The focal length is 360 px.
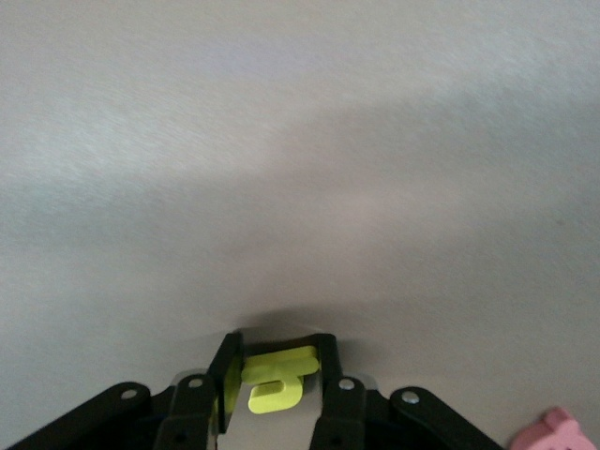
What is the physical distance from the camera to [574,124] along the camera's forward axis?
5.13 inches

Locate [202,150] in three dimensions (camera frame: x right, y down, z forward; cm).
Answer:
(-3.9, -3.0, 14.0)

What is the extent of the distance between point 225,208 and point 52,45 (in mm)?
88

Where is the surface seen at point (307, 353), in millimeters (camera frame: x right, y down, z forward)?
(2, 52, 152)

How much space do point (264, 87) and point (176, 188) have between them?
0.05m

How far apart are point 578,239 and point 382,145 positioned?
3.34 inches

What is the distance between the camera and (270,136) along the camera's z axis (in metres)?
0.14

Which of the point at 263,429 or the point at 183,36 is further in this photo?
the point at 263,429

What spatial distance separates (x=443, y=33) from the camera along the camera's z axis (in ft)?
0.41

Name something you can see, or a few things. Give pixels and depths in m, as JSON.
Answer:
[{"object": "lowercase y-like letter", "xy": [274, 380], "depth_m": 0.147}]

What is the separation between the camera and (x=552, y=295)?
0.478ft

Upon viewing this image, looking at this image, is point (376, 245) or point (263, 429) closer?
point (376, 245)

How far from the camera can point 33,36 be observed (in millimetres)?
135

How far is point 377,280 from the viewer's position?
0.15 meters

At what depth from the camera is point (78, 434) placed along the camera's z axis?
91mm

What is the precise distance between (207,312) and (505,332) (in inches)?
4.96

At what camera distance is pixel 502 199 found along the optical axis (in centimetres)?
13.8
